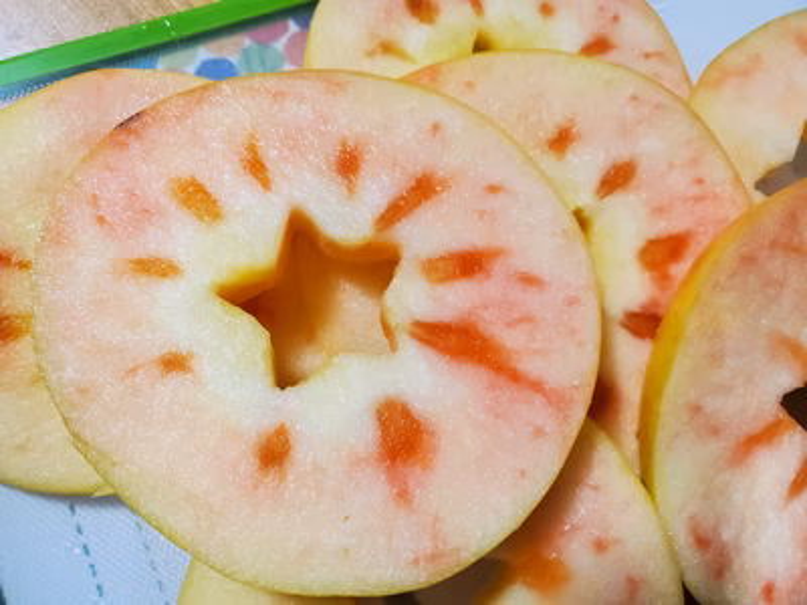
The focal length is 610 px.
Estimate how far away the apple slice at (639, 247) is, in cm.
10.9
